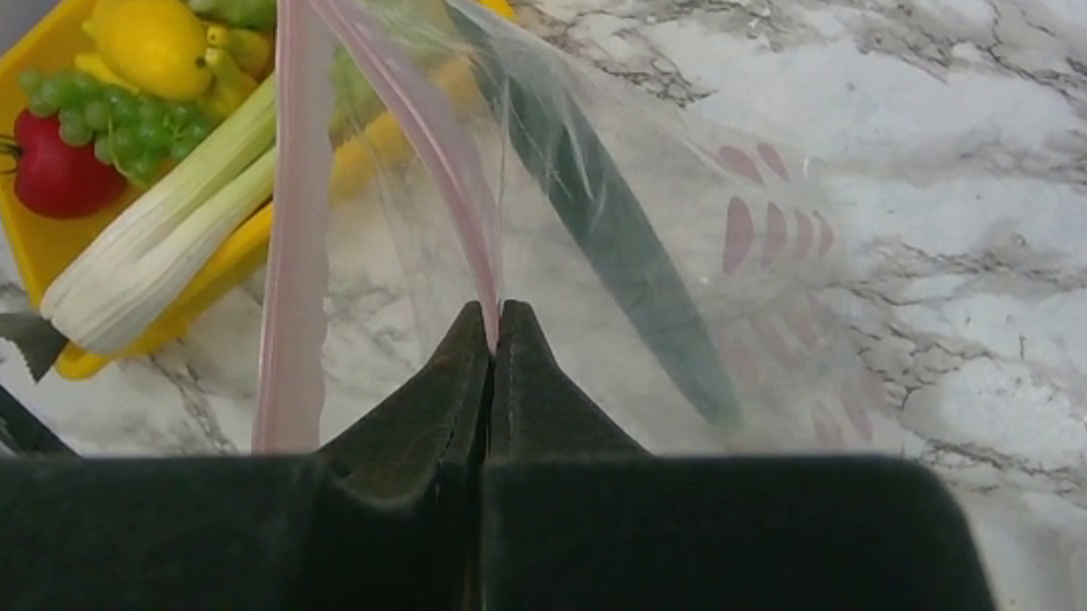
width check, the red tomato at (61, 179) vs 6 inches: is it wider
no

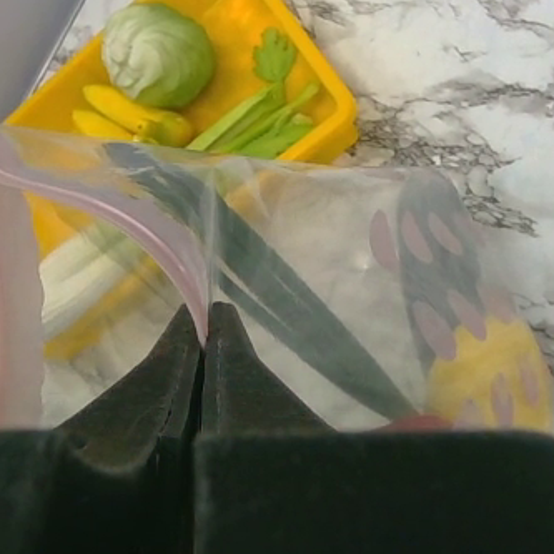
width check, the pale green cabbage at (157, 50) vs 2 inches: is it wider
yes

